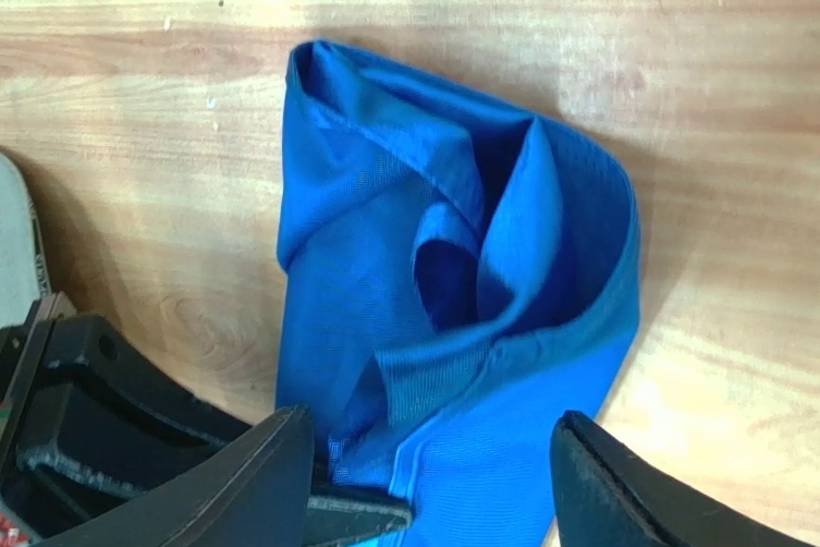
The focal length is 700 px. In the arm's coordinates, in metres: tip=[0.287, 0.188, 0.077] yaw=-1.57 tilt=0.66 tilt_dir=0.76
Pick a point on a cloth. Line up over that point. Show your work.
Cloth: pixel (462, 266)
Spot straight below the gripper: (491, 363)
Error right in the image: about -0.015 m
Error up in the image: about 0.019 m
Image right, in the arm's axes = (cos(yaw), sin(yaw)) = (cos(-1.57), sin(-1.57)) = (0.001, -1.000)
Image up, in the arm's axes = (-sin(yaw), cos(yaw)) = (1.000, 0.001)
Move = error right * image right + error up * image up = -0.015 * (0.001, -1.000) + 0.019 * (1.000, 0.001) = (0.019, 0.015) m
Target = tip + move = (0.287, 0.188) + (0.019, 0.015) = (0.306, 0.203) m
Distance to move = sqrt(0.019^2 + 0.015^2) = 0.024 m
Lined up already (within 0.02 m)? 0.024 >= 0.02, so no
